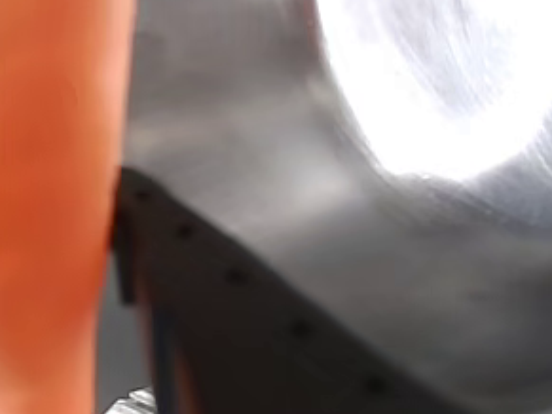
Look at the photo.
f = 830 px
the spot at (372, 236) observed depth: 262 millimeters
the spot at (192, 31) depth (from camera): 264 millimeters
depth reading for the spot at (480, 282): 238 millimeters
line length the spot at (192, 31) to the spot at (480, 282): 122 millimeters
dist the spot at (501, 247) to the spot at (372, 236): 43 millimeters
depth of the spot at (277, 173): 269 millimeters
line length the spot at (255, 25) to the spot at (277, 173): 52 millimeters
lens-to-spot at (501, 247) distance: 247 millimeters
